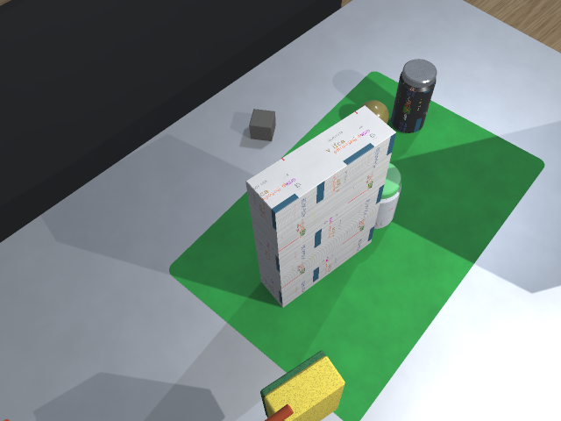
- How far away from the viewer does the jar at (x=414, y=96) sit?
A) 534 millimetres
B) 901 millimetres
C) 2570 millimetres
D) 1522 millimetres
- B
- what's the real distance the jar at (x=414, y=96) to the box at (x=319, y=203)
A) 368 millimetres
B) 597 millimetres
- A
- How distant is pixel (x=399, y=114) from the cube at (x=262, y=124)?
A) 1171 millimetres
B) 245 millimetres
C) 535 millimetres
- B
